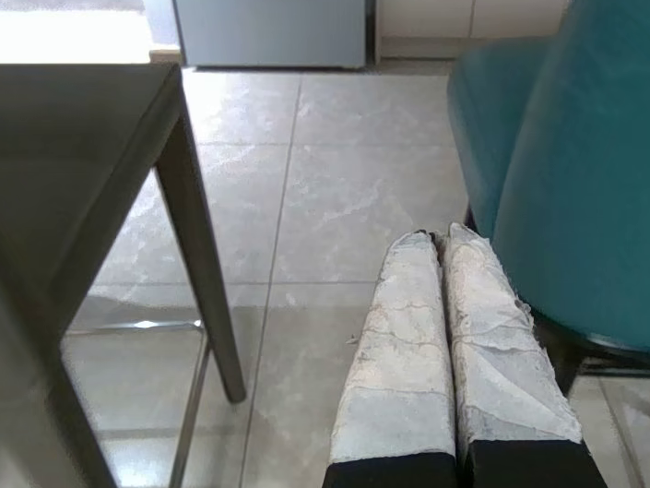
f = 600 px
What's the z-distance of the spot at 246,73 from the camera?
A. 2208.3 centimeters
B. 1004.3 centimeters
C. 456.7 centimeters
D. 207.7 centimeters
D. 207.7 centimeters
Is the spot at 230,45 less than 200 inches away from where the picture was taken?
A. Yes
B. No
A. Yes
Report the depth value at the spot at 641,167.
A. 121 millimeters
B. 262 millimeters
B. 262 millimeters
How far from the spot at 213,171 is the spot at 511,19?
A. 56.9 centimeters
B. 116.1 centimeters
B. 116.1 centimeters
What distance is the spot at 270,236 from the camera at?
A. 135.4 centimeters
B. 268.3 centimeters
A. 135.4 centimeters
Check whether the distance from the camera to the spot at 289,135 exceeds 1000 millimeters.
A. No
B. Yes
B. Yes
